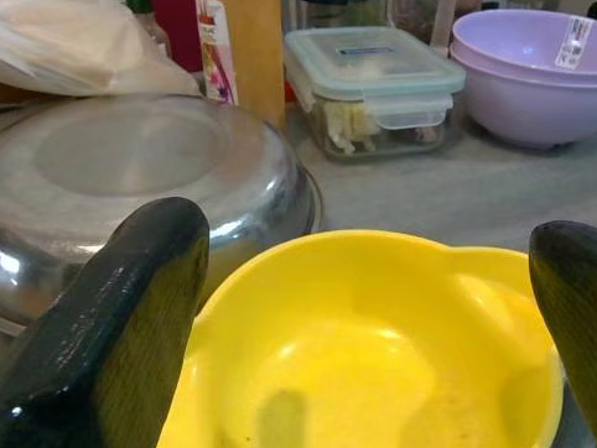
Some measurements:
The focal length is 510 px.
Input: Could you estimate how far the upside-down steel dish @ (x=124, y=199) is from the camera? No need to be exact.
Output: About 21 centimetres
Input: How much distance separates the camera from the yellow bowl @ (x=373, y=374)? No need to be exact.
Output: About 18 centimetres
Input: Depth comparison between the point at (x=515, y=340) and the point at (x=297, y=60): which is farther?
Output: The point at (x=297, y=60)
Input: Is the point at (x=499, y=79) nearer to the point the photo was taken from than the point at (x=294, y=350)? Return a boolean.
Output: False
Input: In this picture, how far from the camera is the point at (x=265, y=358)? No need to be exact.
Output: About 18 centimetres
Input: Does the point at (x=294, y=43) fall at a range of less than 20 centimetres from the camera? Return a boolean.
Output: False
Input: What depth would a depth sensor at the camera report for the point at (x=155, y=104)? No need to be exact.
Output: About 27 centimetres
